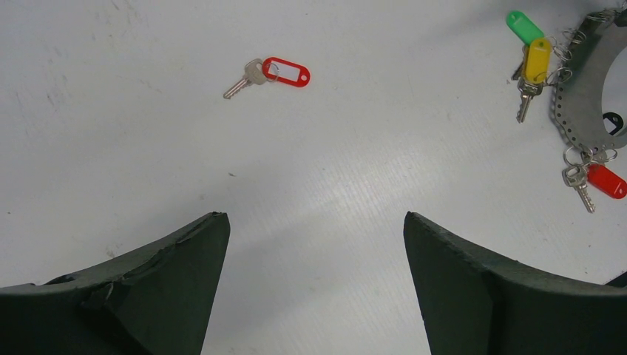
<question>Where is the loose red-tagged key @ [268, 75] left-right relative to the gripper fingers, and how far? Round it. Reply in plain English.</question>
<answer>Just about 5 centimetres to the left.</answer>
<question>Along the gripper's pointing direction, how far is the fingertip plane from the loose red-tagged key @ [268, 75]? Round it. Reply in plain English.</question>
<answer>20 centimetres.</answer>
